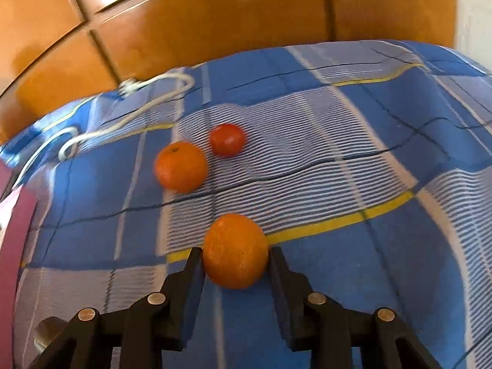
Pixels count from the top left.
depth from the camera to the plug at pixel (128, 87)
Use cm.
34.1 centimeters
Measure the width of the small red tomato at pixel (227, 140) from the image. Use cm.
3.0 centimeters
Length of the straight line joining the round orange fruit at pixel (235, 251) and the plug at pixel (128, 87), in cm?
35.8 centimeters
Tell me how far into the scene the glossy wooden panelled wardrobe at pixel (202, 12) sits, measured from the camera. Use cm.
28.8 centimeters
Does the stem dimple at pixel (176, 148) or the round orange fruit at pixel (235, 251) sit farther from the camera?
the stem dimple
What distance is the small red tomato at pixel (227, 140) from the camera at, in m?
0.178 meters
